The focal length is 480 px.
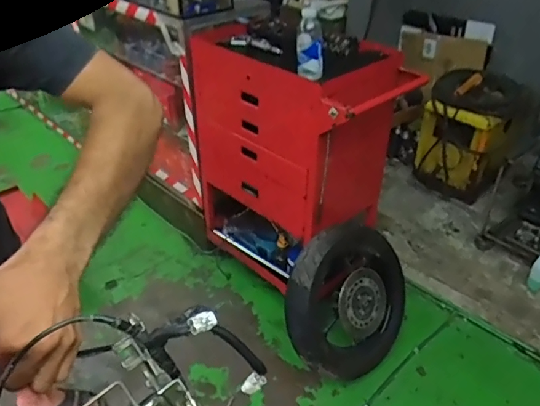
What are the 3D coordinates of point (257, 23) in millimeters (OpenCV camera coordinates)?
(-46, -654, 1763)

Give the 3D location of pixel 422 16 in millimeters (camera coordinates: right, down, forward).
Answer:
(666, -812, 2108)

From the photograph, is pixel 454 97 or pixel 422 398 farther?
pixel 454 97

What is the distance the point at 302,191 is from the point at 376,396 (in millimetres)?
733

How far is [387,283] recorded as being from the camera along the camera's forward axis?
1684mm

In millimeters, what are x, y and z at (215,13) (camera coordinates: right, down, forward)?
(-182, -632, 1609)

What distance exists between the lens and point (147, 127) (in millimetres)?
550

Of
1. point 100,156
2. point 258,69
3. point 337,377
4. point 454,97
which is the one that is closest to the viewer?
point 100,156

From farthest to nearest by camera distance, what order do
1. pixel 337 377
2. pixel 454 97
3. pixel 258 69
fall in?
1. pixel 454 97
2. pixel 337 377
3. pixel 258 69

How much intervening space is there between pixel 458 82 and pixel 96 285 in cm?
170.5

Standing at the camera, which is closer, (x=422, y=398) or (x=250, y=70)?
(x=250, y=70)

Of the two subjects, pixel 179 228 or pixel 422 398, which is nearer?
pixel 422 398

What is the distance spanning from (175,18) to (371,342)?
127.5 cm

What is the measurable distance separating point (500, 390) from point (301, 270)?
2.706 feet

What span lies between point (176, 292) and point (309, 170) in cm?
80.2

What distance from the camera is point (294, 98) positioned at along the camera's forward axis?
134.0 cm

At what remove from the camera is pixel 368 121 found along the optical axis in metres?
1.622

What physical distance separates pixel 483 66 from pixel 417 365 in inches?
45.73

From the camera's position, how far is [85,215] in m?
0.467

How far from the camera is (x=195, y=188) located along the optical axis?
1991 mm

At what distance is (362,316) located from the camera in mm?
1571

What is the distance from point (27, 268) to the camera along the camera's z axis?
0.422 meters

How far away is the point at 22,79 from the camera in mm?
595
